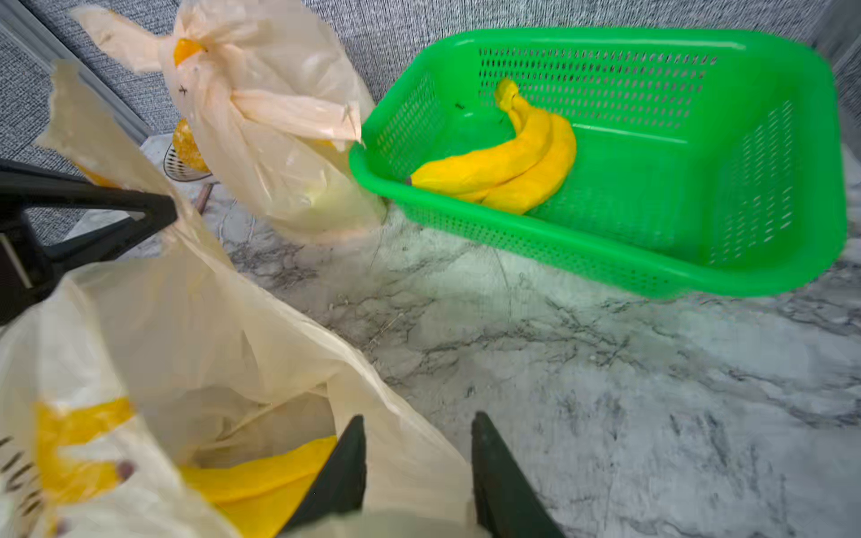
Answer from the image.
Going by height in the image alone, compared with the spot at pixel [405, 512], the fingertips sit higher.
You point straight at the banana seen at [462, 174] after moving 1.5 inches right and 1.1 inches up.
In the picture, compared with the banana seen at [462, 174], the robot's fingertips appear lower.
